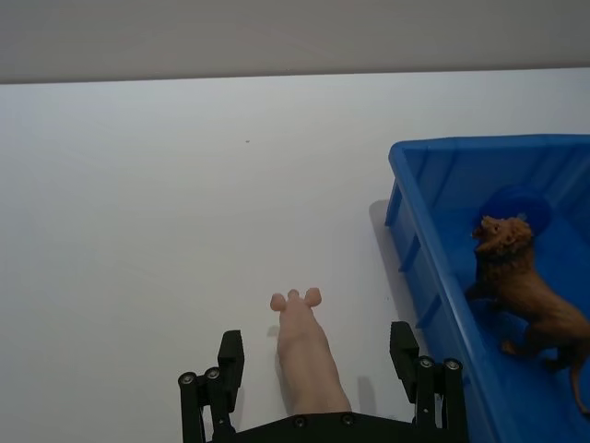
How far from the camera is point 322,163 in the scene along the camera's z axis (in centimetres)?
34.8

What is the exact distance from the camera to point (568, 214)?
0.299 metres

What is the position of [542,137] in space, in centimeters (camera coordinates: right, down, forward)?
(18.2, -5.8, 26.6)

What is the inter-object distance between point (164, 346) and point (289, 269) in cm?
9.9

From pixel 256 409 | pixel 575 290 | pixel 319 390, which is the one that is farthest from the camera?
pixel 575 290

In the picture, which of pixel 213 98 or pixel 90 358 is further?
pixel 213 98

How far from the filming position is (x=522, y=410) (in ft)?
0.663

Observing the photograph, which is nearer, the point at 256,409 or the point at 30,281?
the point at 256,409

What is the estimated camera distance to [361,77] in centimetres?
45.9

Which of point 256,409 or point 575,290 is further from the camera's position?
point 575,290

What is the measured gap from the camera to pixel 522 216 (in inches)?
10.26

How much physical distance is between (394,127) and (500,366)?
0.255 meters

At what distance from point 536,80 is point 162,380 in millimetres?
548

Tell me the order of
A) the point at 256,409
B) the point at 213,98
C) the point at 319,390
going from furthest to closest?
1. the point at 213,98
2. the point at 256,409
3. the point at 319,390

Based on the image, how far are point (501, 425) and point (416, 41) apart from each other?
44.6 centimetres

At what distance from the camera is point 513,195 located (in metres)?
0.266

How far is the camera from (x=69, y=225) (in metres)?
0.286

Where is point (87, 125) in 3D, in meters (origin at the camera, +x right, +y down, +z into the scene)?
(-0.214, -0.093, 0.368)

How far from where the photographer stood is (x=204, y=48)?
1.416ft

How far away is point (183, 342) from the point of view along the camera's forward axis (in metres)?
0.233

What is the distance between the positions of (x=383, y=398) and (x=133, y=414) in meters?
0.145

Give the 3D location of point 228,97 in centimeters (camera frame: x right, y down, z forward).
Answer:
(-7.8, -13.5, 41.3)

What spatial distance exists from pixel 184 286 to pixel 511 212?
0.242m
